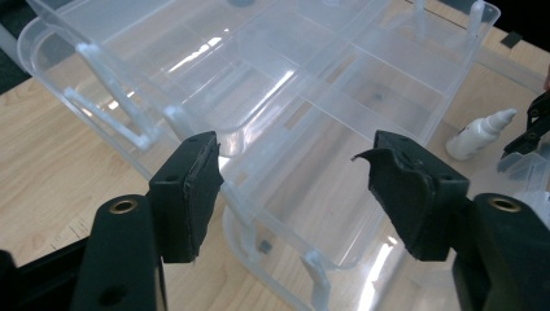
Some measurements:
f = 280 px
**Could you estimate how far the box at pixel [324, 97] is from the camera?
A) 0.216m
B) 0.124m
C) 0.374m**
C)

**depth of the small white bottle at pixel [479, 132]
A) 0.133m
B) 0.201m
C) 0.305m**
C)

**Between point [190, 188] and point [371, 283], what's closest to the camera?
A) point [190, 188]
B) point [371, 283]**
A)

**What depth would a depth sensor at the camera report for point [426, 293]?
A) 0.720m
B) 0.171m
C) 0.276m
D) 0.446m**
C)

